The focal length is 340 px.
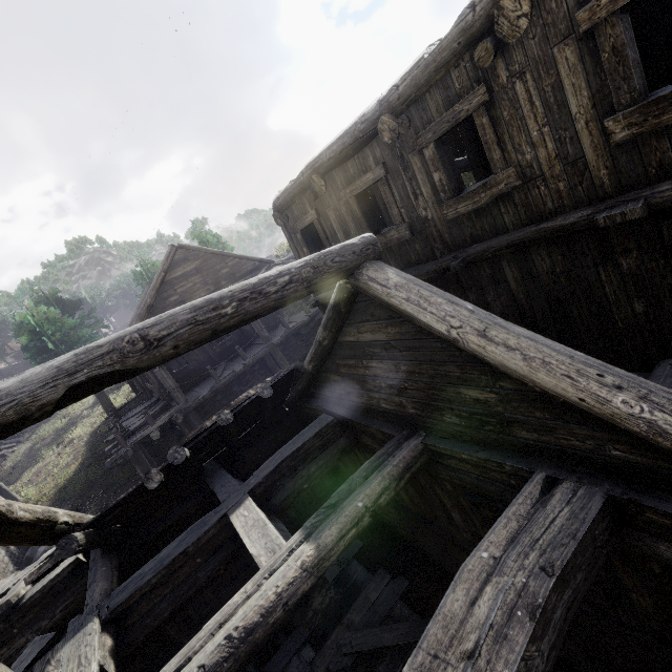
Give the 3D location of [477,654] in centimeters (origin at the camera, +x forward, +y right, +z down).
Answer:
(229, 96, 217)

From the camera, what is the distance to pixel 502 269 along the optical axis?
5578 mm

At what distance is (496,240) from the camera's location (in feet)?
17.6

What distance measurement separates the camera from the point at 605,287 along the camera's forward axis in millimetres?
4691

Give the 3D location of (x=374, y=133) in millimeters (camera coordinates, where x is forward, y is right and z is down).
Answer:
(6000, 684, -3609)

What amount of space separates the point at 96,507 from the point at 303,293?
58.2 feet

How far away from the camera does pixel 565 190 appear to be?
4453 millimetres

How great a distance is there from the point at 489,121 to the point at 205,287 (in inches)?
604

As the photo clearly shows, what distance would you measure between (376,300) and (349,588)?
799 cm

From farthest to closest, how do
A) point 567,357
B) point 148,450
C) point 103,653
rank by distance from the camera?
point 148,450
point 103,653
point 567,357

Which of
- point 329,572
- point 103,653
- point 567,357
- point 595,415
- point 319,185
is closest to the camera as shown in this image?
point 595,415

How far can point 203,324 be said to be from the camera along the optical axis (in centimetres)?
339

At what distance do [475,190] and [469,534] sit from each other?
569 centimetres

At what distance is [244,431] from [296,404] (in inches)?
53.2

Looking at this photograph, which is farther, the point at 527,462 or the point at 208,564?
the point at 208,564

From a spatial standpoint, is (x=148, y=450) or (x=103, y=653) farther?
(x=148, y=450)

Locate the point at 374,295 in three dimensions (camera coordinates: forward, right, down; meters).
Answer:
(4.13, 0.47, -0.50)

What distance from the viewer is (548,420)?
3197 mm

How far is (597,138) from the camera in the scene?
3.97m

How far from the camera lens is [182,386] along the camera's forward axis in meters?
15.7

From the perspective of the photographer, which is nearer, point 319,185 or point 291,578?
point 291,578

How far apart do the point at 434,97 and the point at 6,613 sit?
1101cm

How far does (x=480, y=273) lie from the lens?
5906mm
